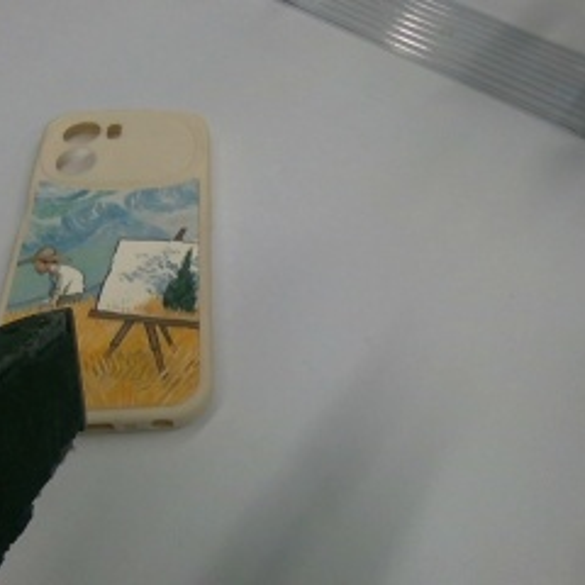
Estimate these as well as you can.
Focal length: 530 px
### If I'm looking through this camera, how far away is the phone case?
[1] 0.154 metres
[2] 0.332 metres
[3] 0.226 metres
3

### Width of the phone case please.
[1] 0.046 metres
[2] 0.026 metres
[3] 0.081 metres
3

